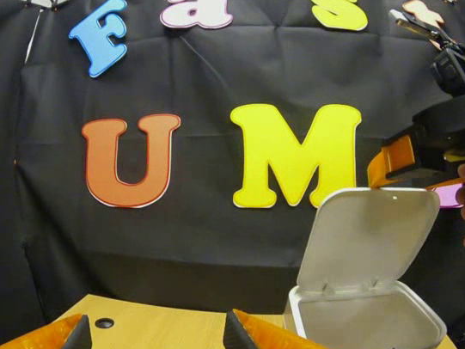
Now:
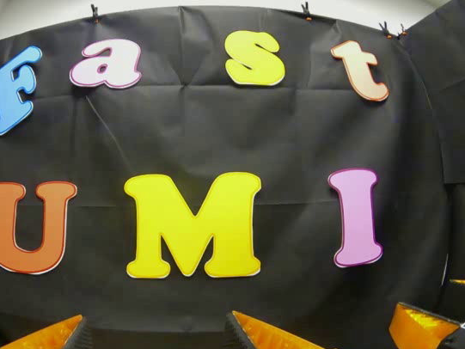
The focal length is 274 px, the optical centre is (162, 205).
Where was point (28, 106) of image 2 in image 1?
[121, 48]
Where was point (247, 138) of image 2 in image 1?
[342, 75]
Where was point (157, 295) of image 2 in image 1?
[263, 226]
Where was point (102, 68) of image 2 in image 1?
[192, 11]
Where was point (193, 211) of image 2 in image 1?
[299, 139]
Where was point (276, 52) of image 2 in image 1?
[355, 2]
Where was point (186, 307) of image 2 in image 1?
[290, 239]
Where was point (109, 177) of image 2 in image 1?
[213, 108]
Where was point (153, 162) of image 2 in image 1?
[257, 92]
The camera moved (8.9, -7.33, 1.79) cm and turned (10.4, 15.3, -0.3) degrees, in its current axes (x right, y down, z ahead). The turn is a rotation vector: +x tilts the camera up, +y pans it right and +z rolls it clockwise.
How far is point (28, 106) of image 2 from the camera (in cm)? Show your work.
In image 1: (121, 48)
Lens distortion: too large to triangulate
Depth: about 72.2 cm
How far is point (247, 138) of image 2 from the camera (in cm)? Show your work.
In image 1: (342, 75)
Lens distortion: too large to triangulate
Depth: about 70.6 cm
